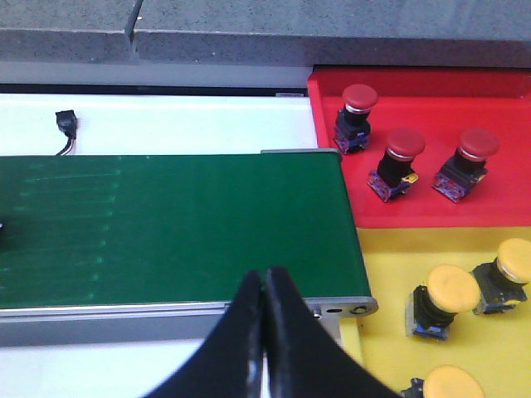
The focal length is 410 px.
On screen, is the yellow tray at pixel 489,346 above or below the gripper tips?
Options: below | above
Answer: below
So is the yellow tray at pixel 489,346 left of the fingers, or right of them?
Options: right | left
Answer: right
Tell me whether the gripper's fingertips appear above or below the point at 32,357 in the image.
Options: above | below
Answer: above
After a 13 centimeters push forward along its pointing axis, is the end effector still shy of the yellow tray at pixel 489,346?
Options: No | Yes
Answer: Yes
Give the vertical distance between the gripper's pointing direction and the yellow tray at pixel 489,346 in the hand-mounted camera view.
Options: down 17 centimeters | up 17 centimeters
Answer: down 17 centimeters
